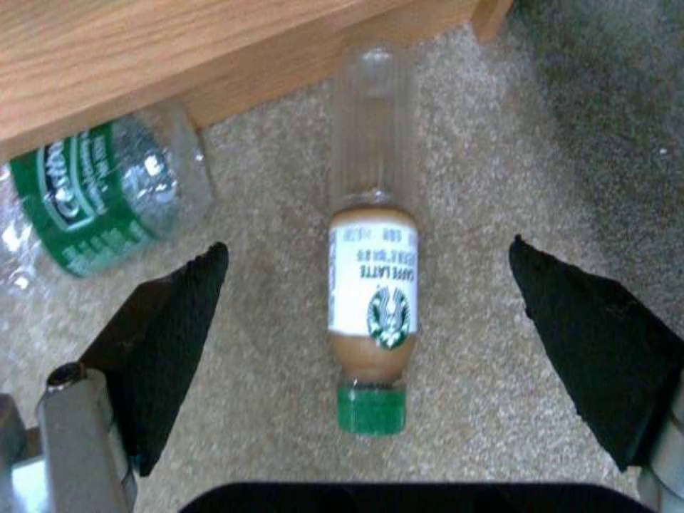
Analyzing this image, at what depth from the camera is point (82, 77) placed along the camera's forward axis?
0.175m

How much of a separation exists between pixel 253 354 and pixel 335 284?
0.075 metres

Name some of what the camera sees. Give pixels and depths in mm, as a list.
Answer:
- green label [100, 199]: 182 mm
- coffee bottle [371, 285]: 184 mm

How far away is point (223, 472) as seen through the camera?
0.727 feet

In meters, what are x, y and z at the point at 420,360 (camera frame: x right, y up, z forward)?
(0.052, -0.051, 0.232)

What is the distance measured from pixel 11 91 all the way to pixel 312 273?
174 millimetres

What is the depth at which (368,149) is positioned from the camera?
0.205m

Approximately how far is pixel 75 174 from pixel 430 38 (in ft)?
0.782

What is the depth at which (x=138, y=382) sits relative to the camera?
78 mm

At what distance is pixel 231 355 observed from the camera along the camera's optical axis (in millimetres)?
230

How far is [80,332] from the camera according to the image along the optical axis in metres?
0.230

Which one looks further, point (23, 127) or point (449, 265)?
point (449, 265)

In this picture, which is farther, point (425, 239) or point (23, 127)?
point (425, 239)

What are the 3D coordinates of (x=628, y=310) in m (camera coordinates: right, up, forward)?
(0.069, -0.009, 0.083)

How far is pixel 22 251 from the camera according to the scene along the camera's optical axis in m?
0.194

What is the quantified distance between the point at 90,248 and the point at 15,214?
0.038m

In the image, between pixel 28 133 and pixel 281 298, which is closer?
pixel 28 133

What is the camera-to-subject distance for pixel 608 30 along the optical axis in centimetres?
26.3
